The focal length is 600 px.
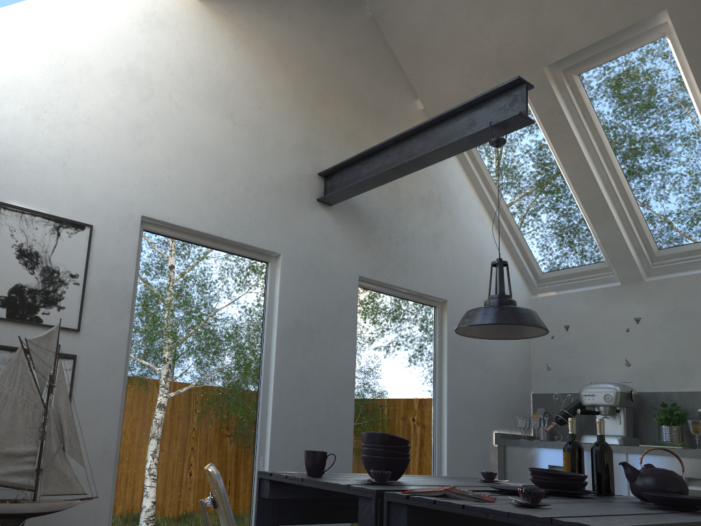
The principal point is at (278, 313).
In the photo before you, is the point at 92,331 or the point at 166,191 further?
the point at 166,191

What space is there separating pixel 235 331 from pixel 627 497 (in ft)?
7.38

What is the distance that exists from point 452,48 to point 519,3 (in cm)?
59

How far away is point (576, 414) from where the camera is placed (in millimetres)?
4781

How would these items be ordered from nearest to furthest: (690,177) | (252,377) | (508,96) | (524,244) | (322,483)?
(322,483) < (508,96) < (252,377) < (690,177) < (524,244)

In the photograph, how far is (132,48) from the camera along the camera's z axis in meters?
3.50

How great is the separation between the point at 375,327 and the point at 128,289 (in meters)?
1.96

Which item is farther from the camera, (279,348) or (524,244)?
(524,244)

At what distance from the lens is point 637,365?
4.72m

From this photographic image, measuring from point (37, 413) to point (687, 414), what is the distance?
4293 millimetres

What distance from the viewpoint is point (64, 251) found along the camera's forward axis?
10.2 feet

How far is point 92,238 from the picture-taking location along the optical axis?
3.22m

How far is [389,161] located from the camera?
12.2 ft

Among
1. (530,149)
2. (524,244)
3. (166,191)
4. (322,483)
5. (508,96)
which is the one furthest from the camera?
(524,244)

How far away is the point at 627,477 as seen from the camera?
98.7 inches

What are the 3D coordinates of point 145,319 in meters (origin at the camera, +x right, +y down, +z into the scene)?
(-0.75, 0.03, 3.43)

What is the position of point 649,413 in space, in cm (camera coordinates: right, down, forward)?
(285, 76, 459)

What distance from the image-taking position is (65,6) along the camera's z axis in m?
3.29

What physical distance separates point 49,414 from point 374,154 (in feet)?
8.33

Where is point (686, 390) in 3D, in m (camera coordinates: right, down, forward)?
(3.02, 0.56, 4.42)

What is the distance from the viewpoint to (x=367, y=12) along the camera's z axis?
4761 mm

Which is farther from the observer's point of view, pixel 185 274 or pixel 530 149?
pixel 530 149

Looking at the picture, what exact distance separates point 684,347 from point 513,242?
159 centimetres
